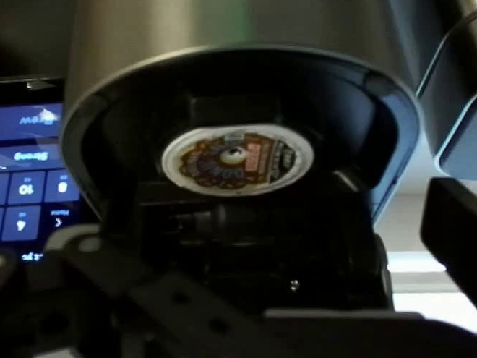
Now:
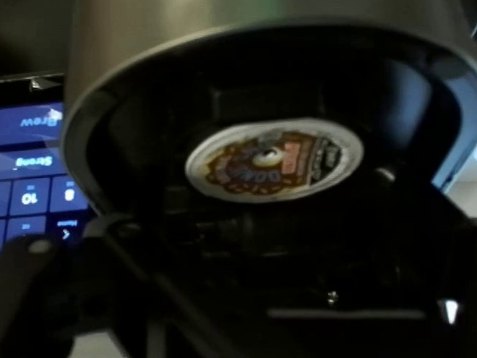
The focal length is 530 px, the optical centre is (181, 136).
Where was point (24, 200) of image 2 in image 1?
[21, 191]
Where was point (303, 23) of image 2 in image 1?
[262, 47]
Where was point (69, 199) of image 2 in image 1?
[62, 190]
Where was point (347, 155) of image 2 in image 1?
[300, 157]
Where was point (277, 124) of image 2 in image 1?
[241, 127]
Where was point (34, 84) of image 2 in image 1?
[28, 85]
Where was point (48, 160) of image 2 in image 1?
[44, 155]
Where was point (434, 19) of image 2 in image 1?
[370, 46]
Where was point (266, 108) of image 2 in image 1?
[234, 114]
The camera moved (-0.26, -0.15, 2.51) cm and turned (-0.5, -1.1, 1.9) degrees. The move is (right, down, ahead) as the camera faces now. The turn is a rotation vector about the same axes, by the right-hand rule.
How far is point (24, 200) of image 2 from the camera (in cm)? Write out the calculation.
Match in image 1: (21, 191)
Lens distortion: small
With the camera's turn undone = (21, 191) rotated by (0.5, 1.1, -1.9) degrees = (34, 191)
Parallax in x = 34 - 24 = 10 px
Pixels from centre = 34 - 181 = -147 px
Depth = (focal length * move right - pixels from centre * move ahead) / parallax = (530 * (-0.26) - (-147) * 2.51) / 10 = (-137.8 - (-368.97)) / 10 = 231.17 / 10 = 23.1 cm
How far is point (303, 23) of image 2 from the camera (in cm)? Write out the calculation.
Match in image 1: (262, 47)
Lens distortion: small
With the camera's turn undone = (262, 47) rotated by (0.5, 1.1, -1.9) degrees = (269, 39)
Parallax in x = 269 - 303 = -34 px
Pixels from centre = 269 - 181 = 88 px
Depth = (focal length * move right - pixels from centre * move ahead) / parallax = (530 * (-0.26) - 88 * 2.51) / (-34) = (-137.8 - 220.88) / (-34) = -358.68 / (-34) = 10.5 cm
